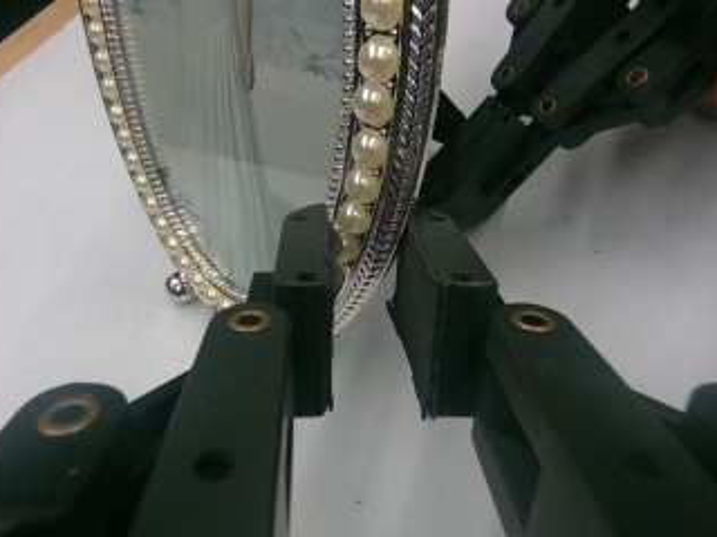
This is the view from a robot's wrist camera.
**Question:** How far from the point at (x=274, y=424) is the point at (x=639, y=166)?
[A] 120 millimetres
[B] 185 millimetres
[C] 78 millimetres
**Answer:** B

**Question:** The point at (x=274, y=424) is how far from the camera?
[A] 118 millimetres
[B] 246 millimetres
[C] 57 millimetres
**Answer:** C

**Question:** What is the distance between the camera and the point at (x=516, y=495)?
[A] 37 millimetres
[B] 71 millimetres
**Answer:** B

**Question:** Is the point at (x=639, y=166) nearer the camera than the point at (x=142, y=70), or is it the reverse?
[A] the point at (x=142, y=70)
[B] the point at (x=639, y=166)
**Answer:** A

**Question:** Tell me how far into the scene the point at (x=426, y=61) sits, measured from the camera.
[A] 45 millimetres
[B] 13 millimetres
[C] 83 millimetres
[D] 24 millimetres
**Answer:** C

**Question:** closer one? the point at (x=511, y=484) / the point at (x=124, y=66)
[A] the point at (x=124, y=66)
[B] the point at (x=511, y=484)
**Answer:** B

